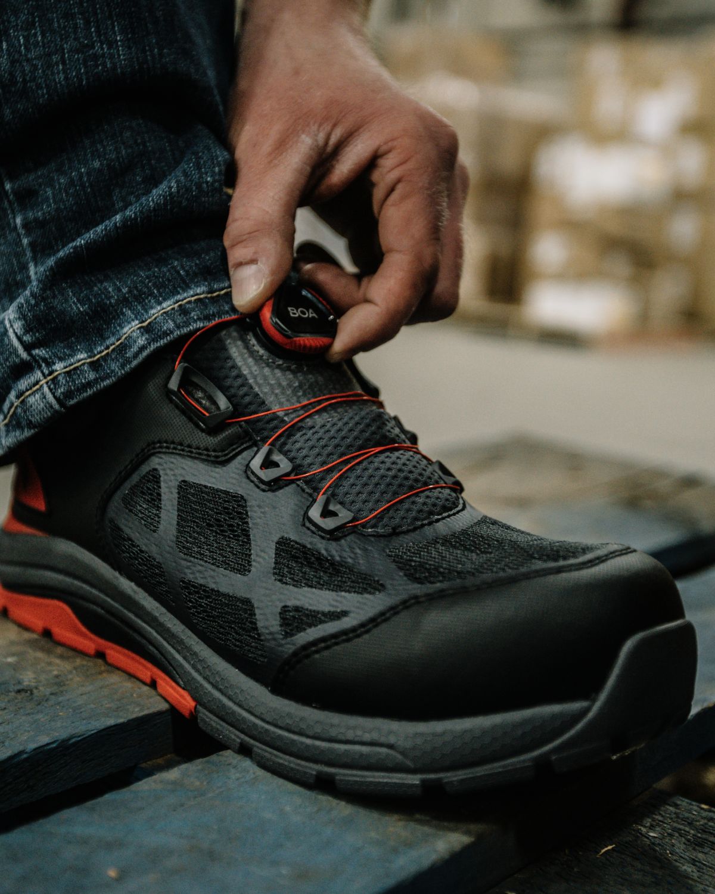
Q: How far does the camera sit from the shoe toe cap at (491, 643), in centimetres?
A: about 45 cm
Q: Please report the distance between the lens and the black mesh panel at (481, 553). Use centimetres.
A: about 48 cm
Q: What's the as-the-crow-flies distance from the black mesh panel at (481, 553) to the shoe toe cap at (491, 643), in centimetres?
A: about 4 cm
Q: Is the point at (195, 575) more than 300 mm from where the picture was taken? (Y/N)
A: Y
